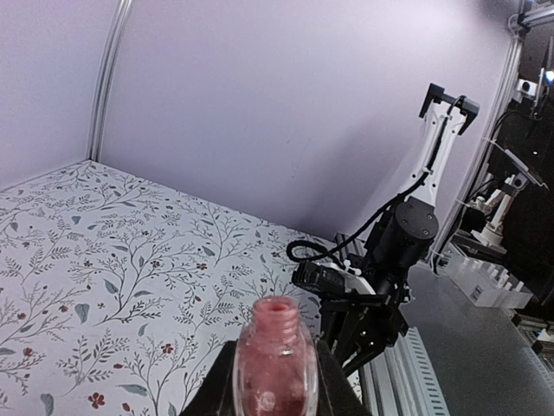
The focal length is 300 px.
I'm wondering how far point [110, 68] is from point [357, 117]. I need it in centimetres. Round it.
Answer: 66
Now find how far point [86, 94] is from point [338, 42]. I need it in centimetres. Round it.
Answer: 65
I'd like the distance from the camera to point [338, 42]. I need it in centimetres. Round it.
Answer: 61
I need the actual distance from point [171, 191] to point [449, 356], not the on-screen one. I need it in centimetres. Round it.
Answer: 68
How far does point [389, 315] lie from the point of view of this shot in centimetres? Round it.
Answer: 29
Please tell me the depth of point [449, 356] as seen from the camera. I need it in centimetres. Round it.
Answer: 40
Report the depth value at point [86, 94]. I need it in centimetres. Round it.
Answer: 63
